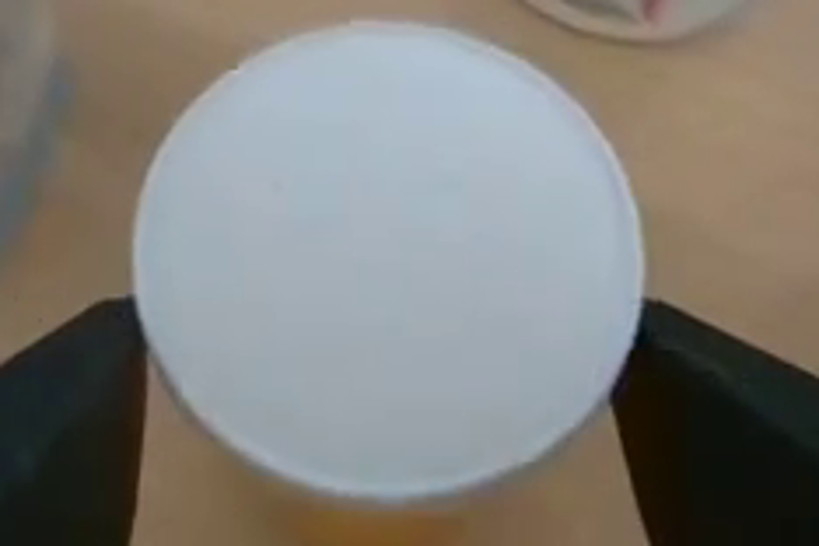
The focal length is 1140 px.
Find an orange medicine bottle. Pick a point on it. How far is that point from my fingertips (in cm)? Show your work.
Where the fingertips would meet: at (395, 344), depth ≈ 10.9 cm
Orange medicine bottle: at (386, 243), depth ≈ 9.7 cm
Ahead = object depth - fingertip depth = 9.7 - 10.9 = -1.2 cm
Right of the fingertips ≈ -0.2 cm
Down from the fingertips ≈ -1.1 cm
Total distance = √(ahead² + right² + down²) = √((-1.2)² + (-0.2)² + (-1.1)²) = 1.6 cm
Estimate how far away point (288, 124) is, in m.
0.10
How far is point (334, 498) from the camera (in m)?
0.09
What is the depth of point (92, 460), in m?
0.09
